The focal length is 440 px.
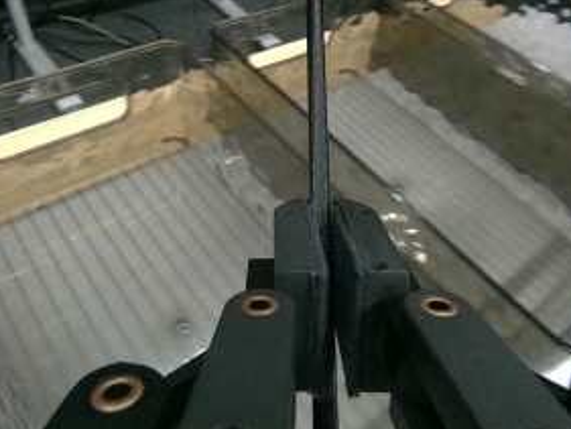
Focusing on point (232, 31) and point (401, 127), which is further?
point (401, 127)

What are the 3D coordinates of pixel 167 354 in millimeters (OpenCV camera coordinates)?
(-58, 69, 218)

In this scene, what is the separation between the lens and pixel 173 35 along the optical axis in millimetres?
1538

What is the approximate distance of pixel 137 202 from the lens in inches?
10.69

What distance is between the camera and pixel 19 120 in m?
0.231

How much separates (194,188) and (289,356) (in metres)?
0.236

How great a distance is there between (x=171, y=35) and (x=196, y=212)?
1.454 metres

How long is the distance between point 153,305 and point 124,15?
5.348 feet

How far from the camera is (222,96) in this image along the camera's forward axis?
0.256 metres

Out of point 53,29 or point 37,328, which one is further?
point 53,29

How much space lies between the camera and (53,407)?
196mm

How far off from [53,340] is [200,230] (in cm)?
9.6

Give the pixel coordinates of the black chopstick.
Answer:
[315, 96]

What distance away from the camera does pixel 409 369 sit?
2.77 inches

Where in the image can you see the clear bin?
(104,230)

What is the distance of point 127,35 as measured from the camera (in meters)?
1.500

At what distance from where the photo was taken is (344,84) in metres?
0.382

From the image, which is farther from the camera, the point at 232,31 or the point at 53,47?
the point at 53,47

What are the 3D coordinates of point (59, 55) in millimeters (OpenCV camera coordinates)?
(-723, -508, 1382)
